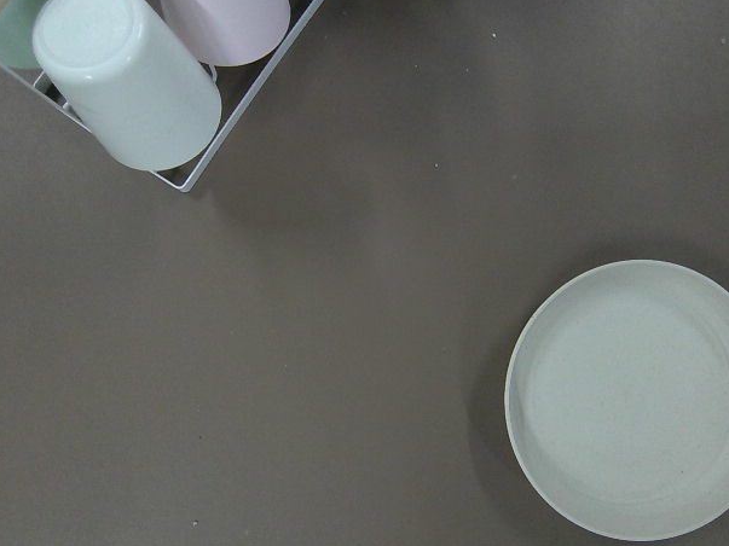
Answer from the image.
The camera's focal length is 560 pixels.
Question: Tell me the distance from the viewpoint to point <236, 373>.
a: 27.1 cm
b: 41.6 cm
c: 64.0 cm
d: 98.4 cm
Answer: b: 41.6 cm

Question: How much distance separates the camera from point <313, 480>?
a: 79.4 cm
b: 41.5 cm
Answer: b: 41.5 cm

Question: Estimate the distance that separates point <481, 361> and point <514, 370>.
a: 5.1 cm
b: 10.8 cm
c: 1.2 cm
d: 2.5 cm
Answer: d: 2.5 cm

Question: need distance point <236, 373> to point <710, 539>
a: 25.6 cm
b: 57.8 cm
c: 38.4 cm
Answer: c: 38.4 cm

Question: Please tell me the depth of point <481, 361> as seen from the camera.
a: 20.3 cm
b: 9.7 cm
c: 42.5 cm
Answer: c: 42.5 cm

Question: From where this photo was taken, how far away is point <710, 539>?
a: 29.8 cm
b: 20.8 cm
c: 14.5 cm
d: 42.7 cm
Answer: d: 42.7 cm

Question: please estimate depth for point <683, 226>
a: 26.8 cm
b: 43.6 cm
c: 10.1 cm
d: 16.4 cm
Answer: b: 43.6 cm

